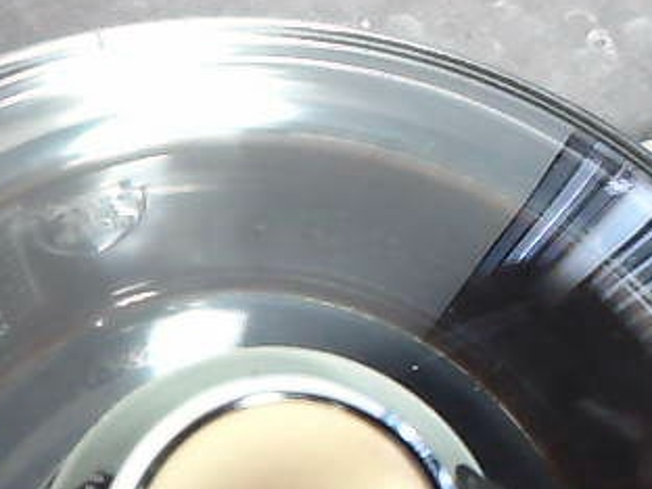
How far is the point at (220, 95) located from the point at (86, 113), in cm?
roughly 2.4 cm
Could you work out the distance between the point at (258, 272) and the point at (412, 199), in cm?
roughly 3.3 cm
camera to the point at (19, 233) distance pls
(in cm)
roughly 16.9 cm
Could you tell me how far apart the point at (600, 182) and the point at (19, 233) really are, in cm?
roughly 10.4 cm
